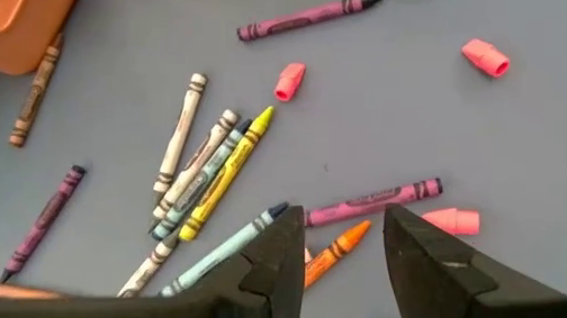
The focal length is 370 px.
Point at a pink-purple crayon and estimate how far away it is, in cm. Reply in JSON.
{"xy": [336, 9], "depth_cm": 21.5}
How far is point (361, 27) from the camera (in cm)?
21.4
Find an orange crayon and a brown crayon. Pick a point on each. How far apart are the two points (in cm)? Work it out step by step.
Orange crayon: pixel (344, 244), depth ≈ 18.2 cm
Brown crayon: pixel (26, 117), depth ≈ 26.9 cm
Offset in the image plane ≈ 24.0 cm
Depth offset = 26.9 - 18.2 = 8.7 cm
Straight-line distance = √(offset in the image plane² + depth offset²) = √(24.0² + 8.7²) = 25.5 cm
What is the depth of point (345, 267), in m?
0.19
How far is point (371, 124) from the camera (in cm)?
20.0
